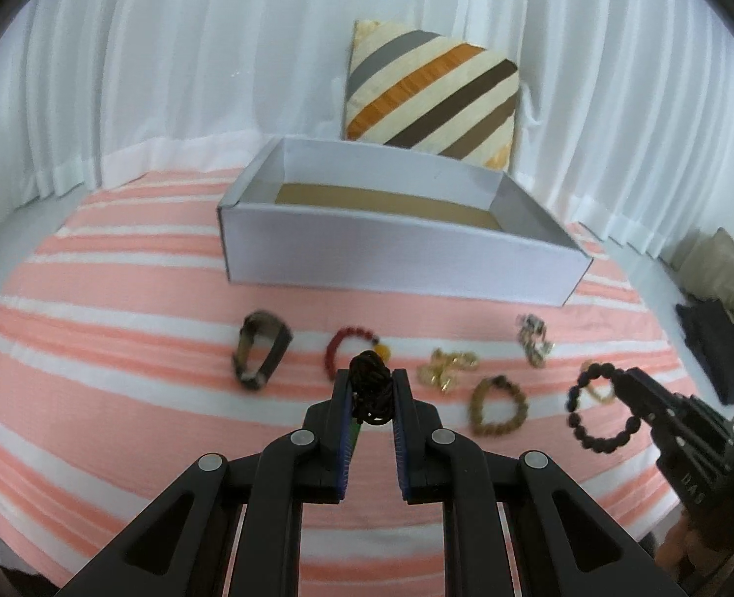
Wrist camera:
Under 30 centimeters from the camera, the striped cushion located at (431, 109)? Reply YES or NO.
NO
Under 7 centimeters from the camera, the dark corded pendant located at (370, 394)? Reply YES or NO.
NO
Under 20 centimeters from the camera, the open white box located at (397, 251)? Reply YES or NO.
NO
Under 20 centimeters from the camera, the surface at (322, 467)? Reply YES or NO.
YES
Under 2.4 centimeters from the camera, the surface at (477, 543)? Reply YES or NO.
NO
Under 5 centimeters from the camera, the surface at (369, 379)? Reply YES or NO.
NO
